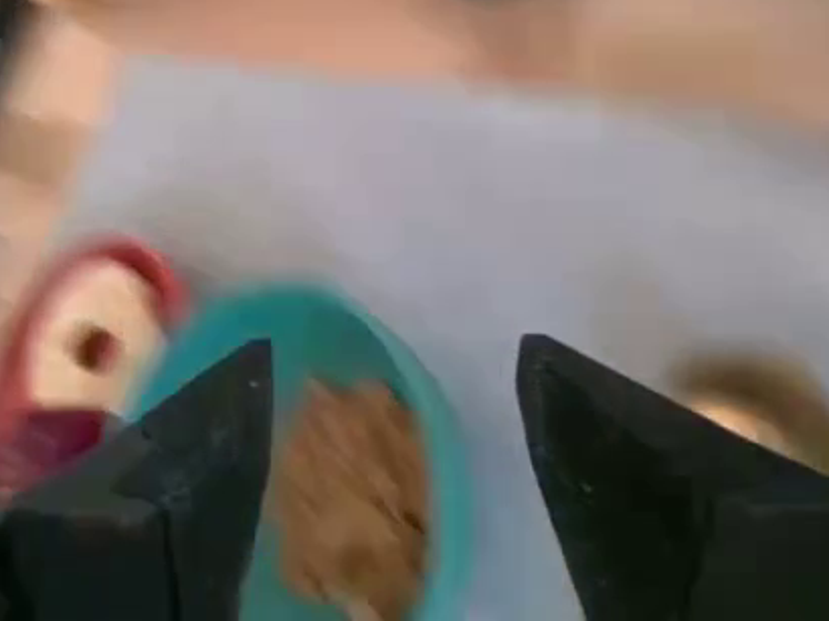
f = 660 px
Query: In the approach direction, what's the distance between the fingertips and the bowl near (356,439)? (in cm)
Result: about 11.7 centimeters
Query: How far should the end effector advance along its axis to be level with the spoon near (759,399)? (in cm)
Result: about 7.0 centimeters
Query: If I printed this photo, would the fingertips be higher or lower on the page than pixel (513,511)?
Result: higher
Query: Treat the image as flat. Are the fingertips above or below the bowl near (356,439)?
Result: above
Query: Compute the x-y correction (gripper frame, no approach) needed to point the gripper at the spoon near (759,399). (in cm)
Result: right by 11.6 centimeters, then down by 5.3 centimeters
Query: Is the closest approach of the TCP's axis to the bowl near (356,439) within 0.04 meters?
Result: nope
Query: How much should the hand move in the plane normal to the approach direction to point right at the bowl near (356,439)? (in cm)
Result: left by 0.2 centimeters, then down by 10.2 centimeters
